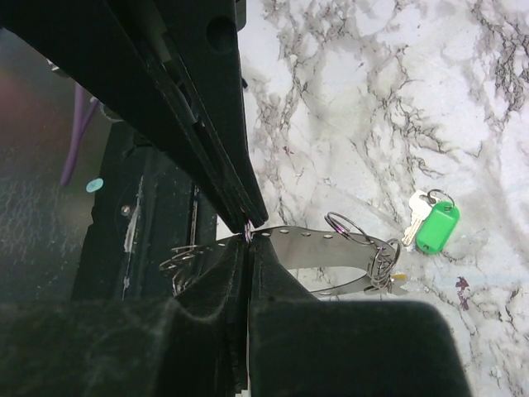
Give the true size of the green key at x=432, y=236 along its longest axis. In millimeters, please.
50 mm
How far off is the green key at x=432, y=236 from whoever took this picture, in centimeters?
26.6 cm
